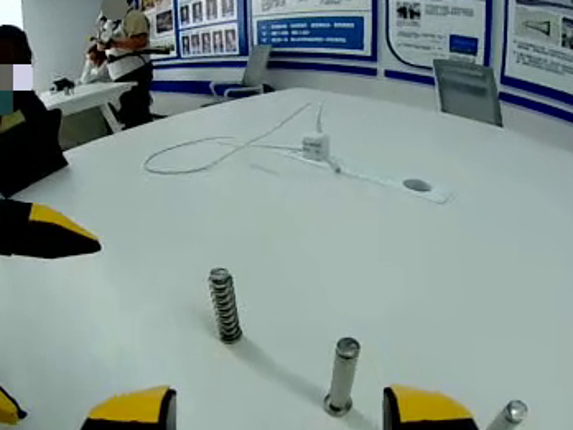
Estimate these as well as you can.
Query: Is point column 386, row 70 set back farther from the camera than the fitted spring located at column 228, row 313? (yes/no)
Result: Yes.
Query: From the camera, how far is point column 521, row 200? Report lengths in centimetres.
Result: 42.3 centimetres.
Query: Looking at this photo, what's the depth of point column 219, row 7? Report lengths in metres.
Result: 2.811 metres.
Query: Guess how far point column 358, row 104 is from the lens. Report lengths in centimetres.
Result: 96.7 centimetres.
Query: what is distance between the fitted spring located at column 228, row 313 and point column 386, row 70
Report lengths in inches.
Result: 89.1 inches.
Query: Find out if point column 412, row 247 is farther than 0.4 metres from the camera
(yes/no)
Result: No.
